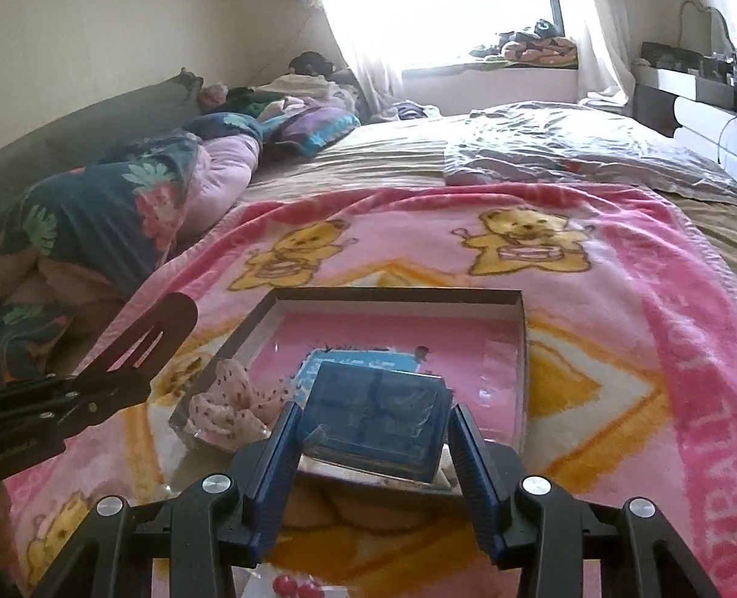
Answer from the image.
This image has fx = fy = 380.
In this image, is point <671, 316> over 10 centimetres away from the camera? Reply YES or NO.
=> YES
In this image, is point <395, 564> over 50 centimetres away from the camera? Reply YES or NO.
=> NO
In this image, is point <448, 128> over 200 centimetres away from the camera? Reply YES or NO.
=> NO
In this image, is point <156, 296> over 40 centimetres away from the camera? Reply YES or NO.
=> YES
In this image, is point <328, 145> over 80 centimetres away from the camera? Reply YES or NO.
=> YES
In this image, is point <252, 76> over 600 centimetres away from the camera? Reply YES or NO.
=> NO
